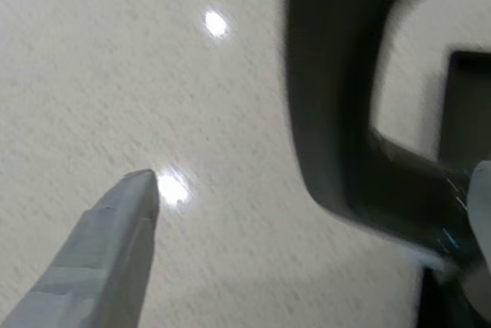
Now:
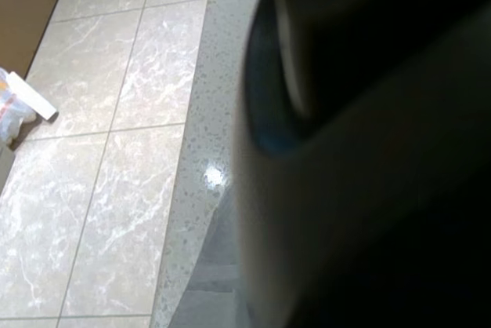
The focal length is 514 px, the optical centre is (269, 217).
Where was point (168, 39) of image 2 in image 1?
out of view
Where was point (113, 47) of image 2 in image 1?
out of view
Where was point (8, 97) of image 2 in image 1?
out of view
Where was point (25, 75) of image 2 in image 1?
out of view
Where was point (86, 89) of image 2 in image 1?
out of view
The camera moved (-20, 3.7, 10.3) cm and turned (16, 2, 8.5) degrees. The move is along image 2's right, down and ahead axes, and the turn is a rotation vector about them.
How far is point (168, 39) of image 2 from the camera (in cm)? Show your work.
Match in image 1: out of view, so can't triangulate
Depth: about 190.4 cm
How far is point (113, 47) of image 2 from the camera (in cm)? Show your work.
Match in image 1: out of view, so can't triangulate
Depth: about 195.3 cm
